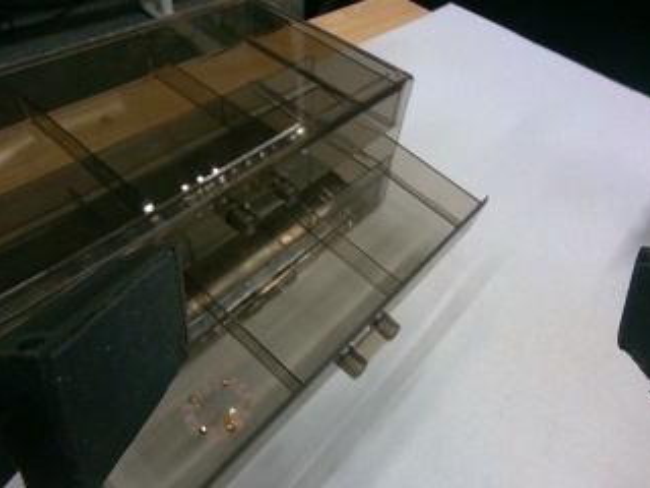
Question: Camera-to-point (376, 133) range?
a) 0.504 meters
b) 0.252 meters
Answer: b

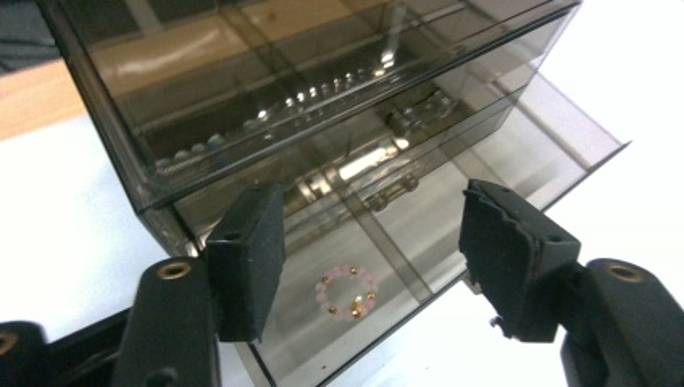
Question: Camera-to-point (591, 168) range?
a) 0.356 meters
b) 0.687 meters
c) 0.185 meters
Answer: c

